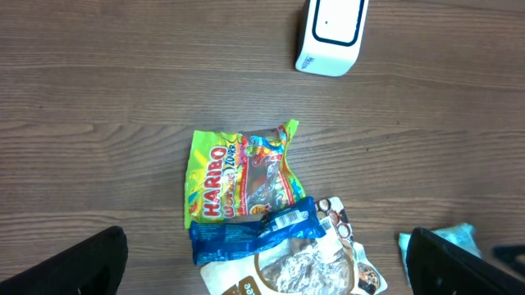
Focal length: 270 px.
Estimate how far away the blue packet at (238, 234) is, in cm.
37.3
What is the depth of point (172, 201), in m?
0.386
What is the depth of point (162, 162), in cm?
39.1
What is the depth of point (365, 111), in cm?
46.1
